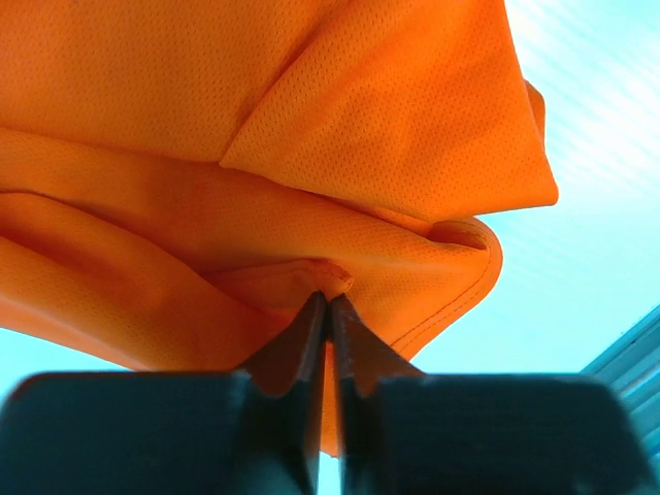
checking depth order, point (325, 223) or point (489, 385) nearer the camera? point (489, 385)
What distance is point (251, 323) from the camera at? 5.7 inches
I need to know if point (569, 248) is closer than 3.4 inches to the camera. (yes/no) no
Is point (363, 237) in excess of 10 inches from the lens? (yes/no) no
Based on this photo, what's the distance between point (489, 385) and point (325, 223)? 4.1 inches
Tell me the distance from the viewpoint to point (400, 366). 3.2 inches
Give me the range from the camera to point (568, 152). 6.1 inches
